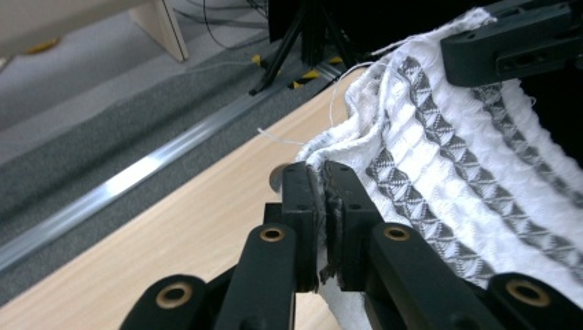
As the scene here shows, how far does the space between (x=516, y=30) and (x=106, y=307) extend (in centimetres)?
38.9

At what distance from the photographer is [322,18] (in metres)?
1.275

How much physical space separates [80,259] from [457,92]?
0.397 meters

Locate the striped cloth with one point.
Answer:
(446,179)

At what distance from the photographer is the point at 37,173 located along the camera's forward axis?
1.157 metres

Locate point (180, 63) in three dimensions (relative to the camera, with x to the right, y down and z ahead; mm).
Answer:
(-569, -521, 1529)

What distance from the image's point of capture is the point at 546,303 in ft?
0.157

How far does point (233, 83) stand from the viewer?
1.441 m

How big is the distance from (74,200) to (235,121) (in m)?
0.677

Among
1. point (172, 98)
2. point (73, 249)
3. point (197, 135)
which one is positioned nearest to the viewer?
point (73, 249)

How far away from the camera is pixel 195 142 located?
123.5cm

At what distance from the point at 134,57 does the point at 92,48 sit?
0.863 feet

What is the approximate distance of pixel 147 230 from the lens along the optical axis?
352mm

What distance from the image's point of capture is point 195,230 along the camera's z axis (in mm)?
351

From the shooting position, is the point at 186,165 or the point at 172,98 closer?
the point at 186,165

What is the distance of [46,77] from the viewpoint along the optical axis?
148.2cm

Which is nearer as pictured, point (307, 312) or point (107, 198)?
point (307, 312)

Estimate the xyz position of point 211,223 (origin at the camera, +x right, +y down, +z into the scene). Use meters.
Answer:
(-0.096, 0.069, 0.356)
